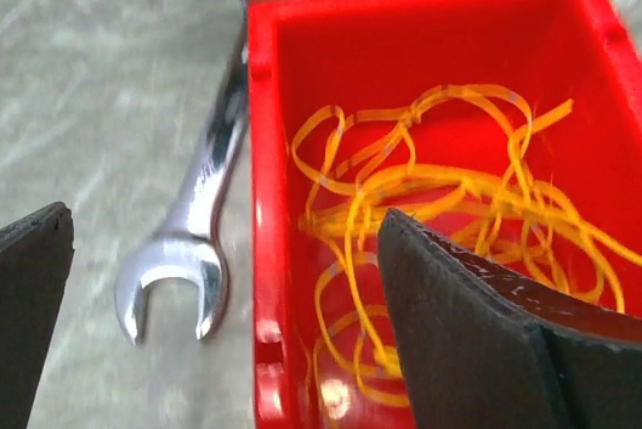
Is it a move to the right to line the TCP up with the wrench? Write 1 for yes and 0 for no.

0

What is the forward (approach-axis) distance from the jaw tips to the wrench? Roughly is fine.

The forward offset of the wrench from the gripper's fingertips along the tool axis is 3 centimetres.

